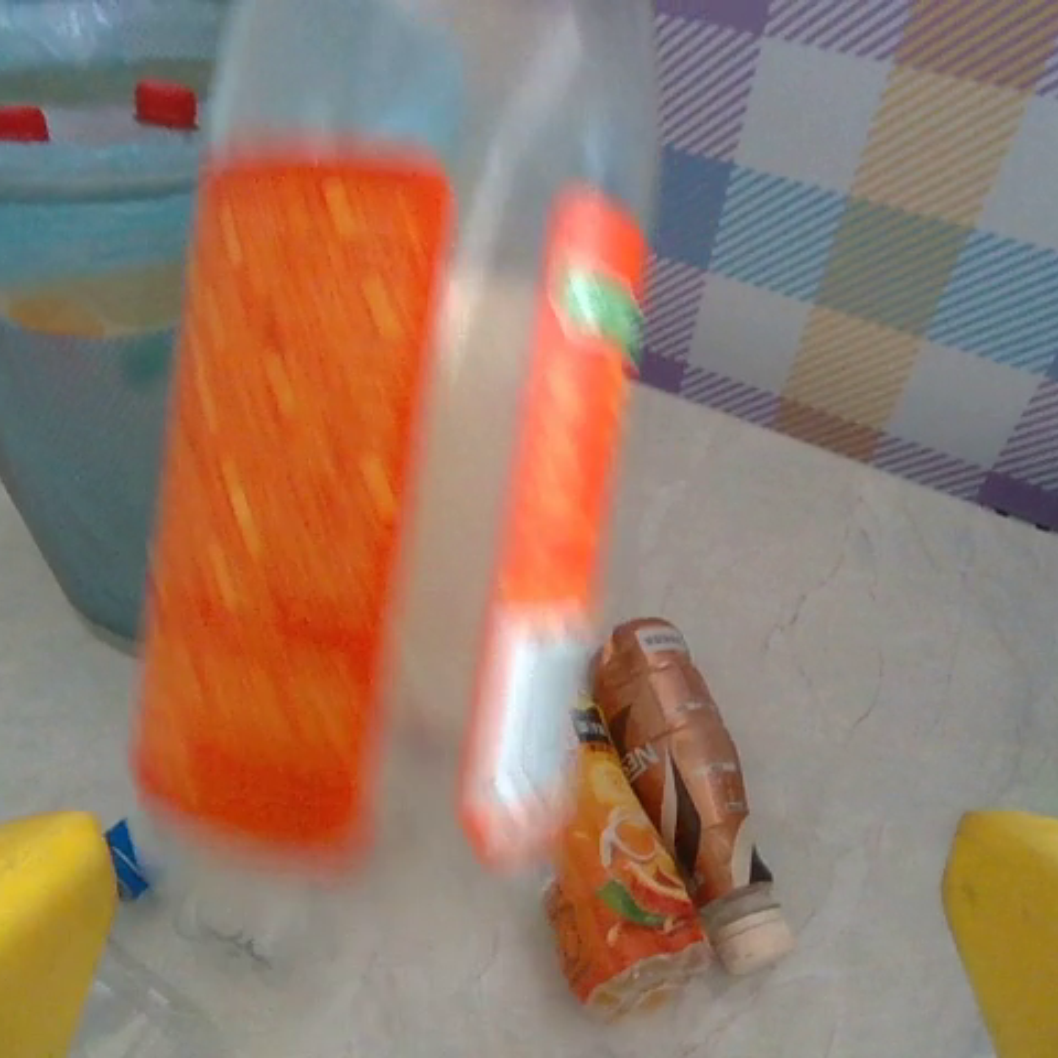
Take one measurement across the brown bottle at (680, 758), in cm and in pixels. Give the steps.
Actual size ≈ 16.4 cm
Opposite edges: (620, 628), (775, 962)
Size in the image = √((775 - 620)² + (962 - 628)²) = 368 px
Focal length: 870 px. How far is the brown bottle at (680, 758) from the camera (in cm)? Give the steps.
Distance from the camera = focal length · actual size / size in the image = 870 · 16.4 / 368 = 38.8 cm
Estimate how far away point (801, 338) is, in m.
0.70
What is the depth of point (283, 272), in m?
0.09
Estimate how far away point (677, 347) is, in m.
0.76
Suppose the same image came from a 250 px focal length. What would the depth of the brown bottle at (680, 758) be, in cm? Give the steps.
Distance from the camera = focal length · actual size / size in the image = 250 · 16.4 / 368 = 11.1 cm
